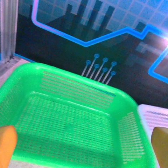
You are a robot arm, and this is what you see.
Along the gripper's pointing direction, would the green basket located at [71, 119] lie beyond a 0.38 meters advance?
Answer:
no
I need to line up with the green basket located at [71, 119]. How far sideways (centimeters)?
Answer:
left by 3.7 centimeters
